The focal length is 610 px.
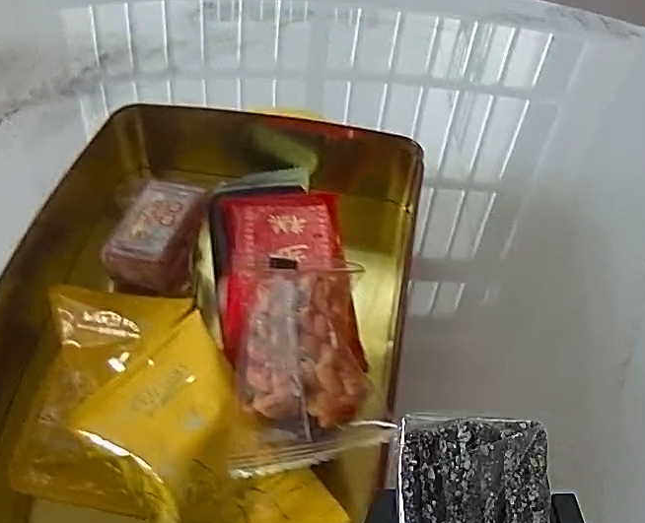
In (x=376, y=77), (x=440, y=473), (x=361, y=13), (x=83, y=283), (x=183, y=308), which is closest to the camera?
(x=440, y=473)

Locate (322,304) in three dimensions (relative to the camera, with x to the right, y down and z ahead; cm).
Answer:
(0.0, 1.6, 23.2)

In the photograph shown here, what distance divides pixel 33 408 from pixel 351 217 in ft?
0.63

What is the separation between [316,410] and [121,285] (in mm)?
123

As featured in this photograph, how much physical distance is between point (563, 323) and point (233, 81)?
0.29 m

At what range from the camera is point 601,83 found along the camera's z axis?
47.1 centimetres

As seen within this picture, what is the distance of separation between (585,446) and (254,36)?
1.305 ft

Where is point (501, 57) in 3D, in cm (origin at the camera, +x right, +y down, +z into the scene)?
(14.3, -17.7, 48.0)

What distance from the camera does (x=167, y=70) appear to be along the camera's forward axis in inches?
17.38

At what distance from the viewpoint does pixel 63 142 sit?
38.3cm

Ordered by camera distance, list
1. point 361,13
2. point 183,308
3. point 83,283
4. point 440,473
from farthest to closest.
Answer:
1. point 361,13
2. point 83,283
3. point 183,308
4. point 440,473

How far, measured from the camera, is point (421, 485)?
0.329ft

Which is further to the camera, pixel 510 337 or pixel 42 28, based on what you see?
pixel 42 28

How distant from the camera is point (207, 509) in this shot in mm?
198

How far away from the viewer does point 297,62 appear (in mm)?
450

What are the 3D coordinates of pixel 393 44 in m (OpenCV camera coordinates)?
(0.050, -0.180, 0.478)

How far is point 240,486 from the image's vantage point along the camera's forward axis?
200 mm

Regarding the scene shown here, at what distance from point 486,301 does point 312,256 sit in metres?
0.10

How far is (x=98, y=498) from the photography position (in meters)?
0.22

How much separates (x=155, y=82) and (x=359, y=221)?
20.9 cm

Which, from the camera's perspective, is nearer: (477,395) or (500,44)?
(477,395)

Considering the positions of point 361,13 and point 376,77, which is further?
point 361,13

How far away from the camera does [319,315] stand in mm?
229
